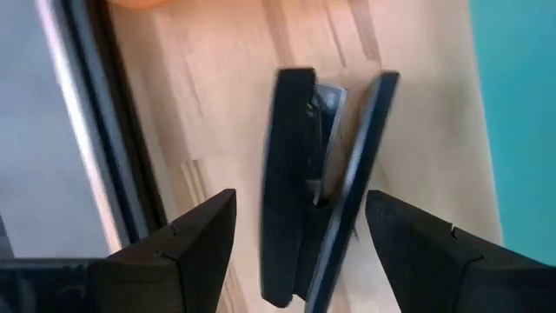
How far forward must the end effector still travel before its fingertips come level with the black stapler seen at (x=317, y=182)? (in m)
0.025 metres
